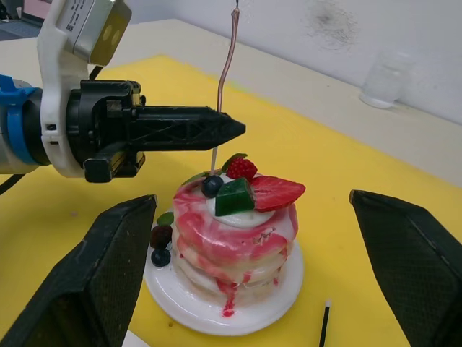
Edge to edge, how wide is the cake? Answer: 7.7 cm.
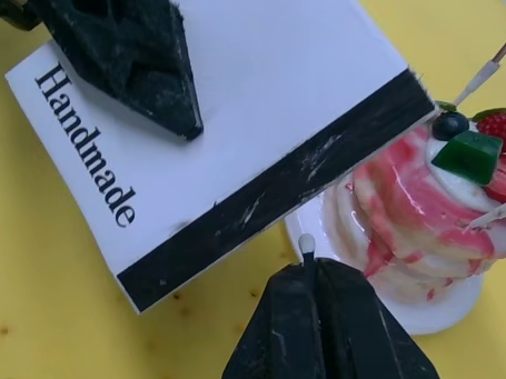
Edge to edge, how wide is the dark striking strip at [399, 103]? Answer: 1.1 cm.
